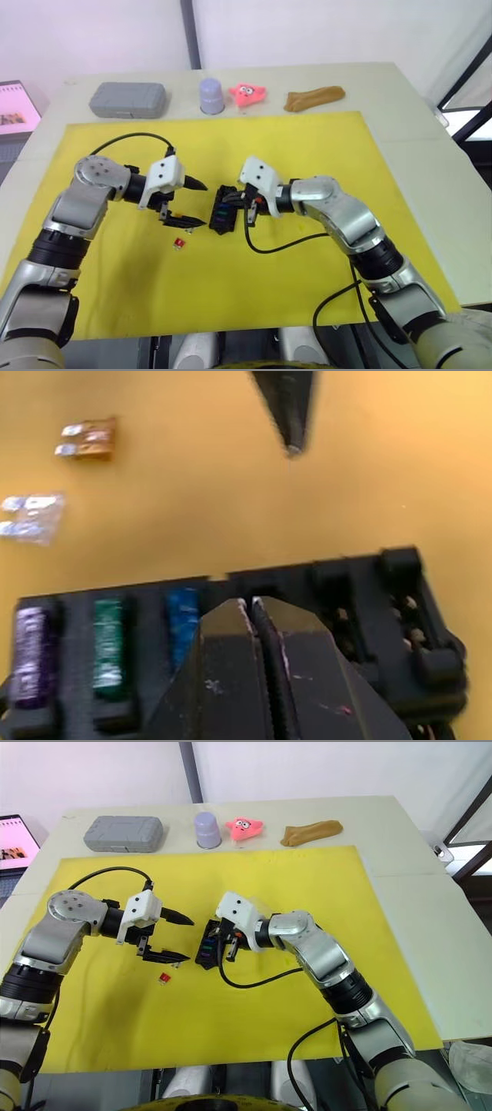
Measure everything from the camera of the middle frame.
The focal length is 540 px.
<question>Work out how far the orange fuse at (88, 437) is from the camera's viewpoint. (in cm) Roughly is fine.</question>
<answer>17 cm.</answer>
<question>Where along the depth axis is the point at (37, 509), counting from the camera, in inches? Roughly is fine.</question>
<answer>6 in.</answer>
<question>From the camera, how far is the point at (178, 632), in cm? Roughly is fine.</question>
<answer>11 cm.</answer>
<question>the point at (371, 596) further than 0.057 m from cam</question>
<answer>Yep.</answer>
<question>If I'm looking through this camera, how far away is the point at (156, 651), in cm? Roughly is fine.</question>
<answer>11 cm.</answer>
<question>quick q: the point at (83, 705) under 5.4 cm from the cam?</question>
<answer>Nope.</answer>
